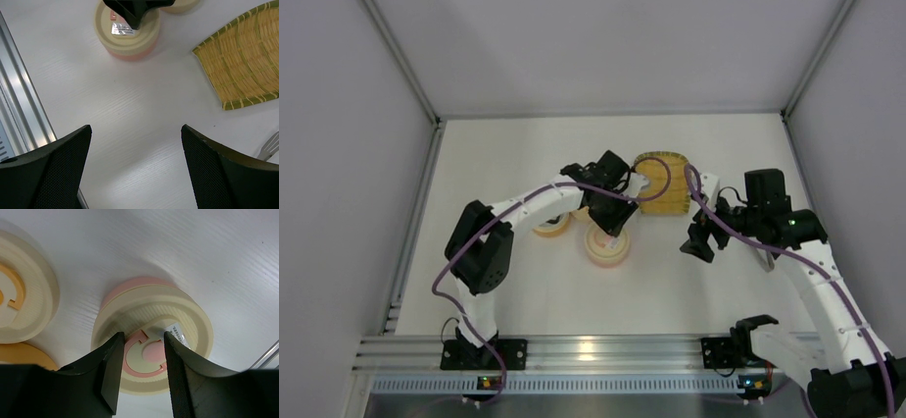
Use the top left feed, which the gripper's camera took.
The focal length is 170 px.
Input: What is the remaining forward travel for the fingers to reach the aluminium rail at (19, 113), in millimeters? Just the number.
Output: 133
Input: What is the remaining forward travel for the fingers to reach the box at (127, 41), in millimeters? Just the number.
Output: 189
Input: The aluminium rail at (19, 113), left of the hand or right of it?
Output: left
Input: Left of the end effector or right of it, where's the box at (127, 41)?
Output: left
